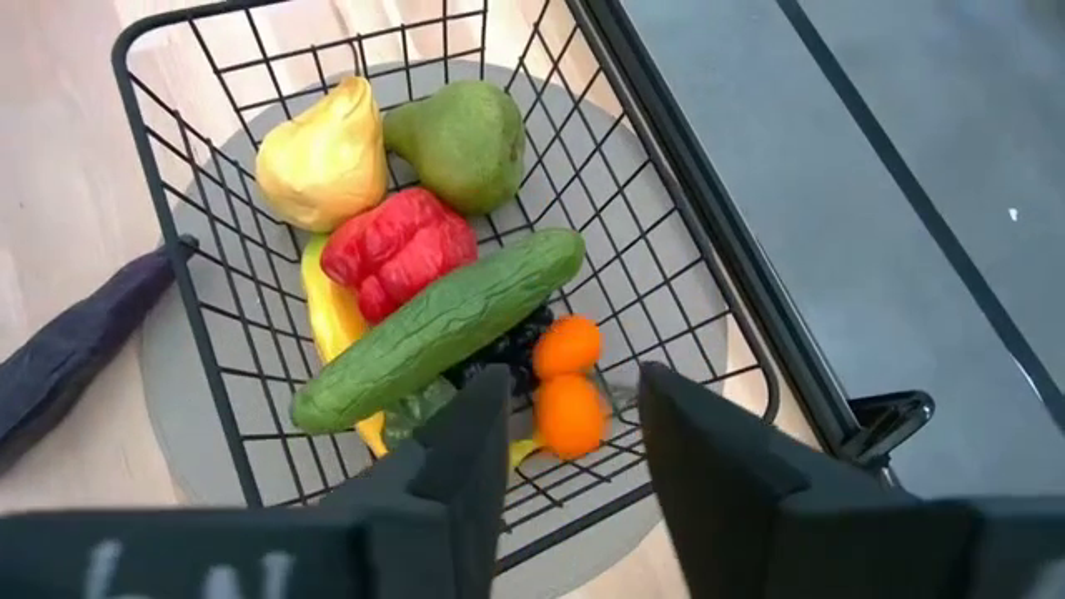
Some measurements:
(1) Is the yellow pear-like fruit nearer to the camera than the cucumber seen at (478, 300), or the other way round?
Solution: The cucumber
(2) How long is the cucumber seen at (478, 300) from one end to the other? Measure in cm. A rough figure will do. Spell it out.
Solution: Fifteen centimetres
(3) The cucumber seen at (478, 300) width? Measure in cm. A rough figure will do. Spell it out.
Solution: Three centimetres
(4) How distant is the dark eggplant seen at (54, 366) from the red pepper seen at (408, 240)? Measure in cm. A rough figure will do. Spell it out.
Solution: Twenty centimetres
